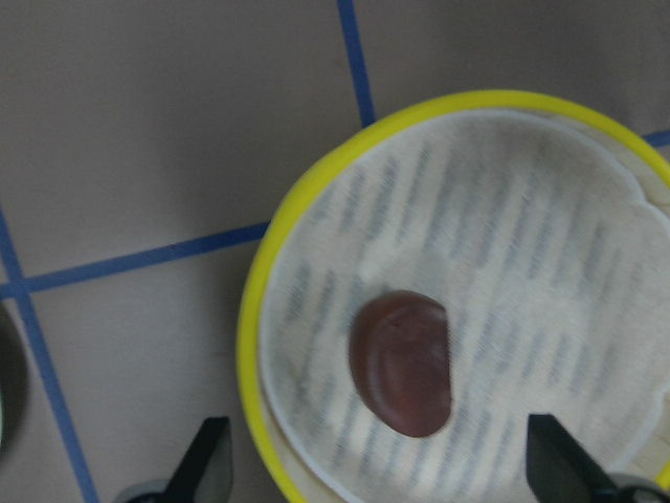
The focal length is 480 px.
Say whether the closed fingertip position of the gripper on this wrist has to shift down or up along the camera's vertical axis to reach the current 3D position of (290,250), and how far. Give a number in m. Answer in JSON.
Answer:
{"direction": "up", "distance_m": 0.058}

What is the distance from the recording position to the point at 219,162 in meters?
0.307

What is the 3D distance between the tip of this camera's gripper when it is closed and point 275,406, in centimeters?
8.2

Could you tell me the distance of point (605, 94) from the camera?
0.323m

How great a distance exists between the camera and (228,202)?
0.311 metres

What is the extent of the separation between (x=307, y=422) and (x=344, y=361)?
0.035 meters

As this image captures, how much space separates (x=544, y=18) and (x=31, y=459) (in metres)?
0.446

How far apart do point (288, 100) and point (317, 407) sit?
186 millimetres

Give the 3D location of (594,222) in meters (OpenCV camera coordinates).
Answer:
(0.127, -0.014, 0.242)

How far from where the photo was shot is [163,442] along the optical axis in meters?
0.329

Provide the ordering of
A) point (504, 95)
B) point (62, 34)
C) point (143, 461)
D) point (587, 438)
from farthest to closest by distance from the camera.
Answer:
point (143, 461) → point (62, 34) → point (587, 438) → point (504, 95)

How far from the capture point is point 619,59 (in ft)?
1.053

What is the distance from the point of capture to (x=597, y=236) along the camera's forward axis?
243 mm

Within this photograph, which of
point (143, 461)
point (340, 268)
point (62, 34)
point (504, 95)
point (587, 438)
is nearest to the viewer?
point (504, 95)

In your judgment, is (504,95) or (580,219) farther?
(580,219)

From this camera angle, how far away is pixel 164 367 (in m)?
0.322

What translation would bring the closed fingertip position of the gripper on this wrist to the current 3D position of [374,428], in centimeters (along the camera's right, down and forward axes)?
(0.6, 3.2, 8.7)

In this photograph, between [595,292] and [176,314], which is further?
[176,314]

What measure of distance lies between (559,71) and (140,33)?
267 millimetres

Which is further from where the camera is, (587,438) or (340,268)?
(587,438)

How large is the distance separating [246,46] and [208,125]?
5.4 centimetres

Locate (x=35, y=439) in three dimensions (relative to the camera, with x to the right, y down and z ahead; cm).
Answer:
(-20.3, 12.6, 32.0)

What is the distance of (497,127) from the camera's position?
0.230 meters

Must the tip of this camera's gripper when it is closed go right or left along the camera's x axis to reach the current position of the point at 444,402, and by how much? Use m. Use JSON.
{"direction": "right", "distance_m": 0.034}

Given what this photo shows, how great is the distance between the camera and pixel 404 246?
23.7 cm

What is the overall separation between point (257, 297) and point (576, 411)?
0.180 m

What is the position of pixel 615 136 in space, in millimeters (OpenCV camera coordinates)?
(120, -50, 210)
